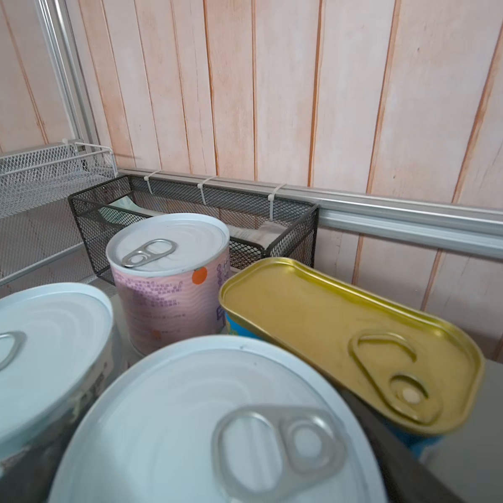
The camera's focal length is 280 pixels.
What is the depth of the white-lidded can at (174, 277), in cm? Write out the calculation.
Real span ~ 6.4 cm
Edges: (119, 294), (229, 262)
Span in pixels = sqrt((229 - 119)**2 + (294 - 262)**2) = 115 px
Depth = focal length * real span / span in pixels = 280 * 6.4 / 115 = 15.6 cm
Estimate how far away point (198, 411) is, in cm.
7.8
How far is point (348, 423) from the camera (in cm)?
7.4
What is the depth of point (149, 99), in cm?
43.5
